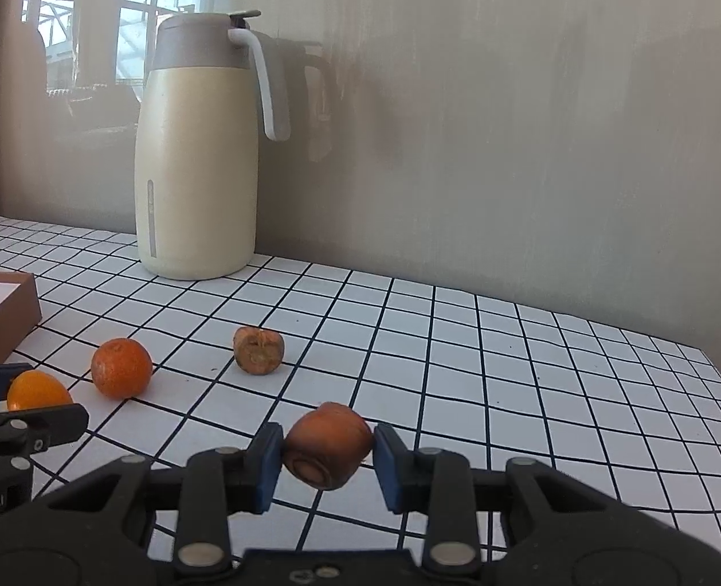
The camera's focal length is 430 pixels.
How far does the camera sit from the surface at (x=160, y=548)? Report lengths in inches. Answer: It's roughly 5.9 in from the lens.
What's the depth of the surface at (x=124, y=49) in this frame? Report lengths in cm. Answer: 45.9 cm or so.
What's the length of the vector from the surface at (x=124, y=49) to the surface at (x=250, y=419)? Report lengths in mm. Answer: Roughly 537 mm in a straight line.
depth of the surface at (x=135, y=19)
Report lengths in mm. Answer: I'd estimate 439 mm.
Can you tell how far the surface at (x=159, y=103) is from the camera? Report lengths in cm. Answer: About 34.7 cm.
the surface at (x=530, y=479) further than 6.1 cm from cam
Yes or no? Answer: yes
